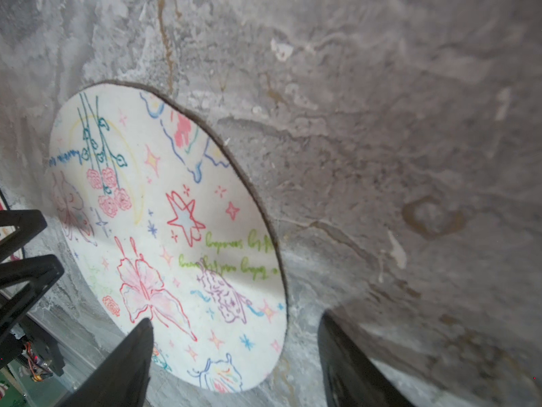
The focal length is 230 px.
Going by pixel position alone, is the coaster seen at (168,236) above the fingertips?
Yep.

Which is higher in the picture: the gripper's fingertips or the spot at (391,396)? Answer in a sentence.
The gripper's fingertips are higher in the picture.

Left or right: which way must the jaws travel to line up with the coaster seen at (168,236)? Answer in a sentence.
The side of the gripper that the coaster seen at (168,236) is on is the left.

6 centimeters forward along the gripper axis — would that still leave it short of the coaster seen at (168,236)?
Nope.

